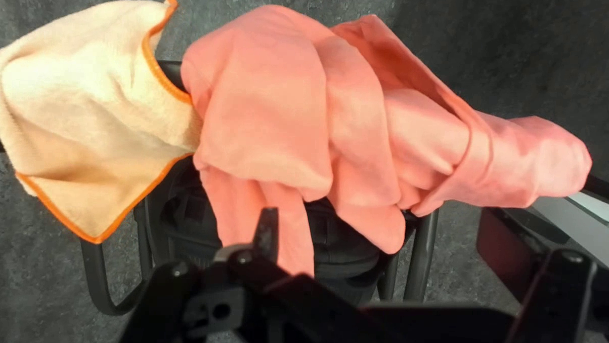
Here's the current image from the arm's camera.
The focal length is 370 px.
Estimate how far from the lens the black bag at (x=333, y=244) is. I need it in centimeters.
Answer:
The picture puts the black bag at (x=333, y=244) at a depth of 40.6 cm.
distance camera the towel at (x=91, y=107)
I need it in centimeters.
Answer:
The depth of the towel at (x=91, y=107) is 24.0 cm.
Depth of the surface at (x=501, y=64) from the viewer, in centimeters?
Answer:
The depth of the surface at (x=501, y=64) is 109.9 cm.
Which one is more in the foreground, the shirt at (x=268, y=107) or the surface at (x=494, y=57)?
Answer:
Comparing the shirt at (x=268, y=107) with the surface at (x=494, y=57), the nearer to the camera is the shirt at (x=268, y=107).
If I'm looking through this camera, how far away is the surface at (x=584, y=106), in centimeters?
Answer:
The z-distance from the camera to the surface at (x=584, y=106) is 111.5 cm.
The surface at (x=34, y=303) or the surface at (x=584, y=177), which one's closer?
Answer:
Weighing the surface at (x=584, y=177) against the surface at (x=34, y=303) for camera distance, the nearer is the surface at (x=584, y=177).
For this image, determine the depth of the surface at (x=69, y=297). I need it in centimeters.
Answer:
The camera is separated from the surface at (x=69, y=297) by 152.3 cm.
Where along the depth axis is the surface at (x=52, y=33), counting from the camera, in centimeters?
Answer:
The range from the camera to the surface at (x=52, y=33) is 25.5 cm.
